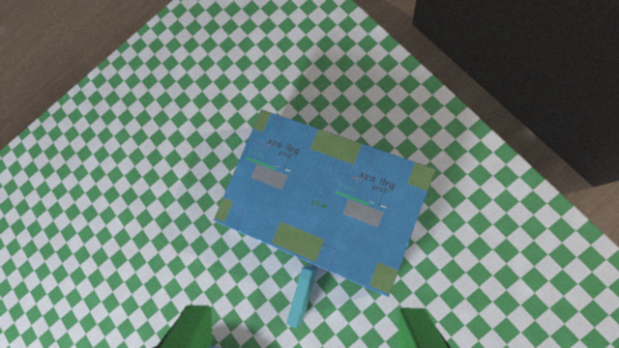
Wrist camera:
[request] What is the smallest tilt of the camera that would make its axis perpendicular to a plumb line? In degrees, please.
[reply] 75°
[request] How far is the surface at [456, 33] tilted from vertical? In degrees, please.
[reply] 0°
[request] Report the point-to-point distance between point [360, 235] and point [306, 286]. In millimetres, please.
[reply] 72 millimetres
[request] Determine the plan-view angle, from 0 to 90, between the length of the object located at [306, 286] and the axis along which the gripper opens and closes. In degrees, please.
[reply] 75°
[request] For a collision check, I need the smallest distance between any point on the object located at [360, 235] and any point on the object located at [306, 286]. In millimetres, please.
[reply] 8 millimetres
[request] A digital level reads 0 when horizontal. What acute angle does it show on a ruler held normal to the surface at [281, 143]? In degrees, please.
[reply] 90°
